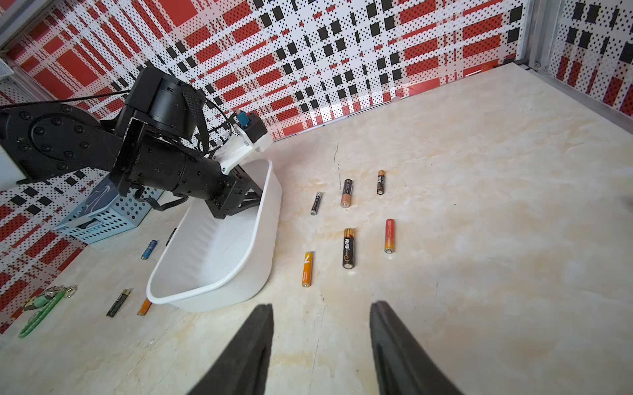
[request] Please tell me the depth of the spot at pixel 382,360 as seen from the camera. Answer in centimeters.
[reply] 8.2 centimeters
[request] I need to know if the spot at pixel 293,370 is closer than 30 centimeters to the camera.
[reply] yes
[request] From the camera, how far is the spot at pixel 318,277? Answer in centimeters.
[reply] 27.8 centimeters
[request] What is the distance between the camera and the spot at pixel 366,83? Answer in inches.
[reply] 22.4 inches
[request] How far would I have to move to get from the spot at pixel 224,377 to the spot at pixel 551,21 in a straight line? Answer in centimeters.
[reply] 67.6 centimeters
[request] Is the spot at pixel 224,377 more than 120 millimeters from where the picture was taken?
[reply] no
